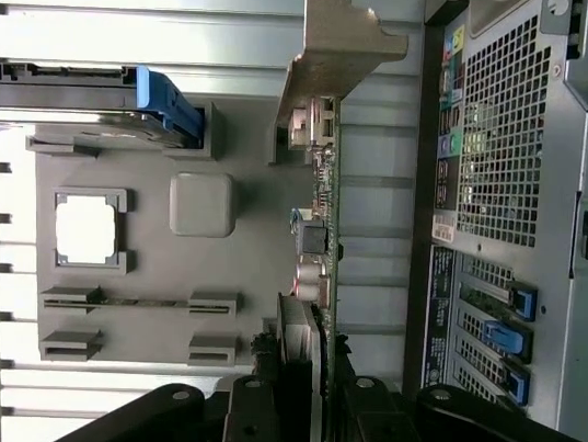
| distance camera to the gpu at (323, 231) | 14 centimeters |
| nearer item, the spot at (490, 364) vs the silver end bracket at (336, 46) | the silver end bracket at (336, 46) |
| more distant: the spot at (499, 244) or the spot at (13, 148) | the spot at (13, 148) |
